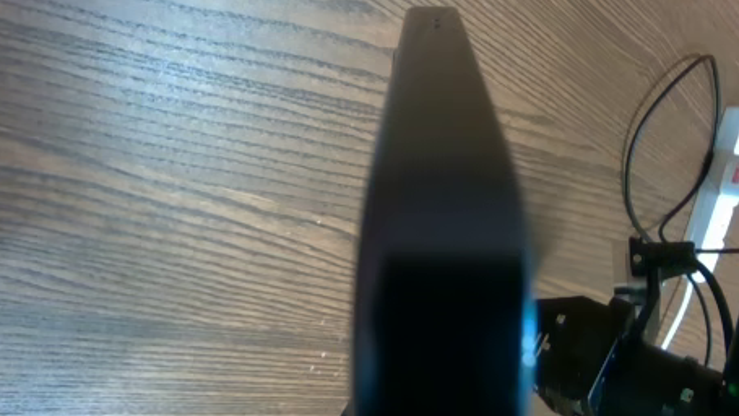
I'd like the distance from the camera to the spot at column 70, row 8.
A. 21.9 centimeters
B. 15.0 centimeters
A

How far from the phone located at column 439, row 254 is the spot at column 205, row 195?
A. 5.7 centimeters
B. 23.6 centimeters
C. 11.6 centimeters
B

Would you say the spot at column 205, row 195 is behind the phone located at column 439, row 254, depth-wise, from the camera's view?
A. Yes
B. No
A

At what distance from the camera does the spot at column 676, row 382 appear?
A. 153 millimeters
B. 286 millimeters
B

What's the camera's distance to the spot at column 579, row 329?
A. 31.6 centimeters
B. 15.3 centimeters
A

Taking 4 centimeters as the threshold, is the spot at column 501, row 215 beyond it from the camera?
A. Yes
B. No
A

